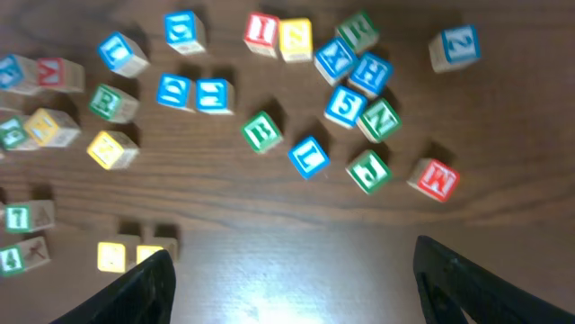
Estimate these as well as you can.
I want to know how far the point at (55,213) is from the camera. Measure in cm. 34 cm
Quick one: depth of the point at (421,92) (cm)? 30 cm
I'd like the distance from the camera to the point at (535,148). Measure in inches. 11 in
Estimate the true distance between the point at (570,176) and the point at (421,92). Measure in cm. 17 cm
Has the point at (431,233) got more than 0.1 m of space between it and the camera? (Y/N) Y
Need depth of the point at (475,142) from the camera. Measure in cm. 29 cm
